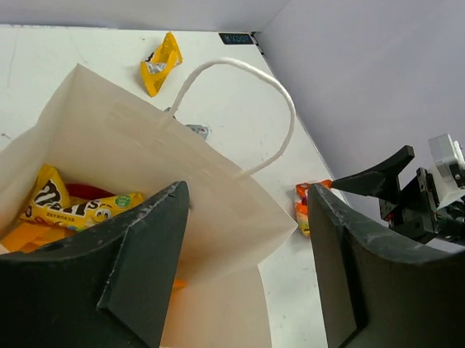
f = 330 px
Closer to the TCP: the red-yellow packet near (52, 207) or the paper bag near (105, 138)? Tell me briefly.
=> The paper bag is nearest.
